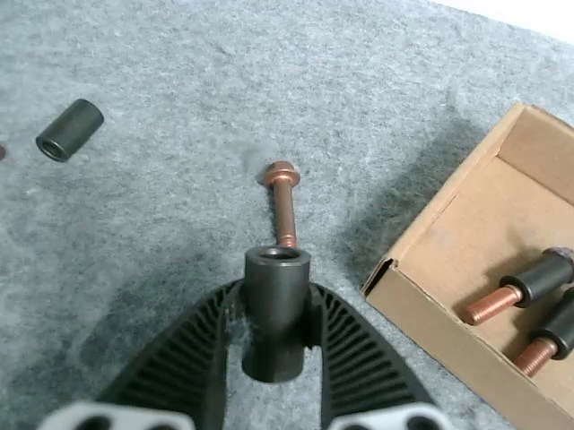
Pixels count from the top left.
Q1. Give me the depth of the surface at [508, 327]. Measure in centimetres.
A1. 19.7 centimetres.

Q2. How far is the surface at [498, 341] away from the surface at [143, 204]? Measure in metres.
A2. 0.185 metres.

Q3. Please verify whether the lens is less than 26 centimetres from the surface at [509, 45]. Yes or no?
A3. No.

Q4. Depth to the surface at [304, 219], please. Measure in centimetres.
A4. 21.6 centimetres.

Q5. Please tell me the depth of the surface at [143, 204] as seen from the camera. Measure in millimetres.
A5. 205 millimetres.

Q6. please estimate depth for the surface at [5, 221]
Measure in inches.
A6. 7.4 inches.

